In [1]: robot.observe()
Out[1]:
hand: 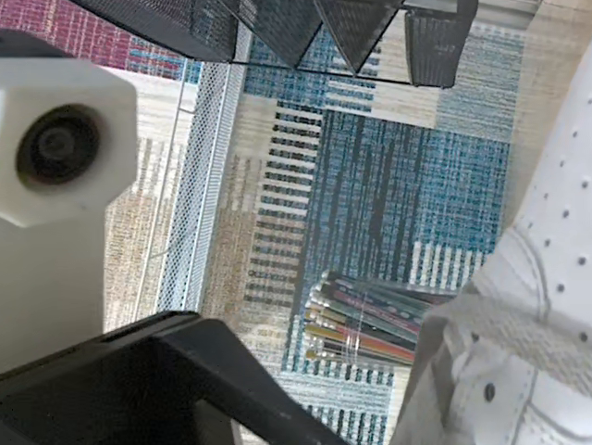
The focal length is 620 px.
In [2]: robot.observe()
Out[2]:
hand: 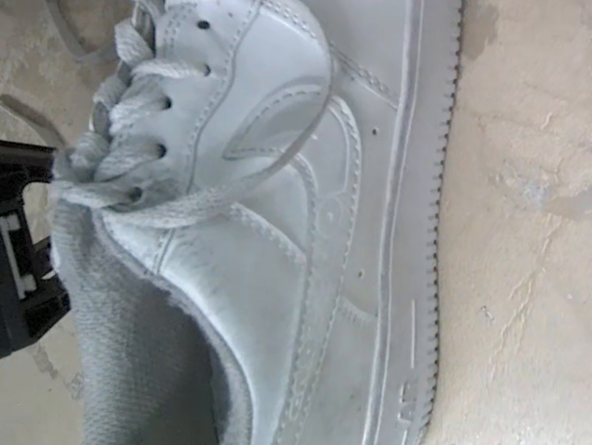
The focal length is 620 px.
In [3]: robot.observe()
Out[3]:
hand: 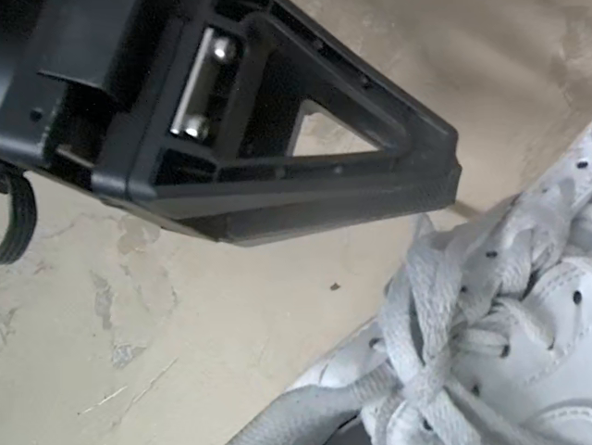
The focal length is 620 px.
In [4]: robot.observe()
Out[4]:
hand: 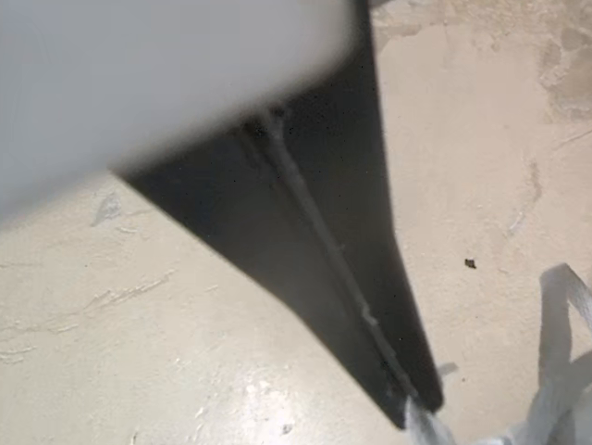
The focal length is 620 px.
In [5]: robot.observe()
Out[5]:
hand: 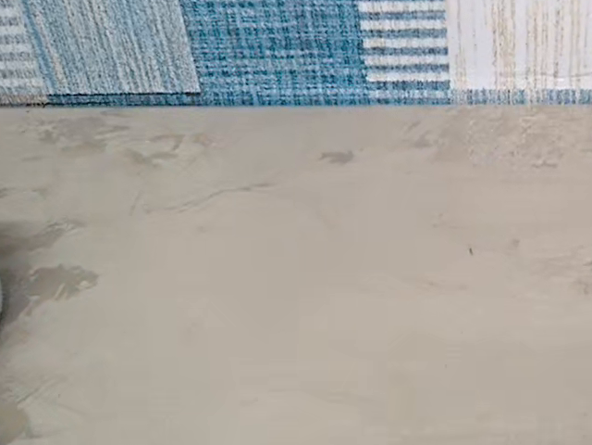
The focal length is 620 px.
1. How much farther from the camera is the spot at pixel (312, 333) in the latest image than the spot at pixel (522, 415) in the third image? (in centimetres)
13.9 centimeters.
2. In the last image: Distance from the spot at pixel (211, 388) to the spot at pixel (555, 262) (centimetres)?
17.1 centimeters.
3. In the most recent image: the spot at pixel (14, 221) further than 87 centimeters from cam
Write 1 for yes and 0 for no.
0
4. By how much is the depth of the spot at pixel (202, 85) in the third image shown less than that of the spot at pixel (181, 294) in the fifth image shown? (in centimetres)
17.6 centimeters.
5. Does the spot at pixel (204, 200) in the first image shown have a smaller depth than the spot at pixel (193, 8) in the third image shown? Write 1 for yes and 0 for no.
0
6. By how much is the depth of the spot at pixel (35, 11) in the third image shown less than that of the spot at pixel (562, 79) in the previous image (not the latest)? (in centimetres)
5.6 centimeters.
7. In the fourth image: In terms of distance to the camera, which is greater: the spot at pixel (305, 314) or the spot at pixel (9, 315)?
The spot at pixel (9, 315).
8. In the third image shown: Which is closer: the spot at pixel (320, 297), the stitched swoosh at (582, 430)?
The stitched swoosh at (582, 430).
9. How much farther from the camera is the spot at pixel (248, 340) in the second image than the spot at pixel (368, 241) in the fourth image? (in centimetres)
8.0 centimeters.
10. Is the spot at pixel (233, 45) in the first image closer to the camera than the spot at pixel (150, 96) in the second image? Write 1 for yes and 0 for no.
0
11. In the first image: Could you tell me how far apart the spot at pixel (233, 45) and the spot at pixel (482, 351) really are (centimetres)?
64.5 centimeters.
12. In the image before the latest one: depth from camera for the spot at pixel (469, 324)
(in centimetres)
23.3 centimeters.
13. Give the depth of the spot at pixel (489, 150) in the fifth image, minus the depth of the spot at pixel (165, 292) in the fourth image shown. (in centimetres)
8.0 centimeters.
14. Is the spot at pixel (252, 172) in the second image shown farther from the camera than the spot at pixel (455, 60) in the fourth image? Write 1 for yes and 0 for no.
0
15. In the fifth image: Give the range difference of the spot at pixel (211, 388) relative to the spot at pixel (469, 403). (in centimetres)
4.4 centimeters.
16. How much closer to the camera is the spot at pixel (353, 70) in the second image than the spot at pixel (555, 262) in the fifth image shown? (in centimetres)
10.9 centimeters.
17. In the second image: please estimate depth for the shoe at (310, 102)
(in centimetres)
19.3 centimeters.
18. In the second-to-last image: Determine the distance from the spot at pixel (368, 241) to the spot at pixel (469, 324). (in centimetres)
14.3 centimeters.
